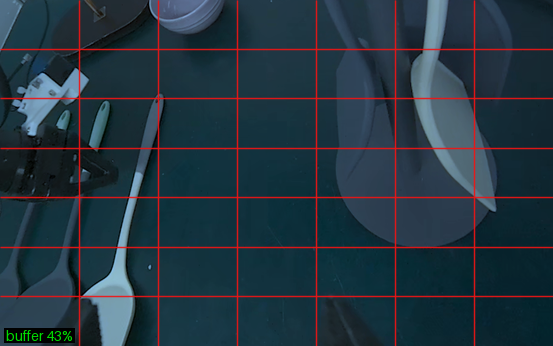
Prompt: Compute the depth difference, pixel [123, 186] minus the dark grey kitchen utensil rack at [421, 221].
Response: Taking the dark grey kitchen utensil rack at [421, 221] as the reference, pixel [123, 186] is farther away by 0.112 metres.

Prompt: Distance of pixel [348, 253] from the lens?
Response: Pixel [348, 253] has a depth from the camera of 0.433 metres.

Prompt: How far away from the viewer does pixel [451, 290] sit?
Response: Pixel [451, 290] has a depth from the camera of 0.401 metres.

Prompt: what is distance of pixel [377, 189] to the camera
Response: From the viewpoint of this photo, pixel [377, 189] is 0.443 metres away.

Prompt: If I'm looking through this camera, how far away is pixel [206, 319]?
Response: The distance from the camera to pixel [206, 319] is 0.449 metres.

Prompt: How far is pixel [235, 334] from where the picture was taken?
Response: Pixel [235, 334] sits 0.436 metres from the camera.

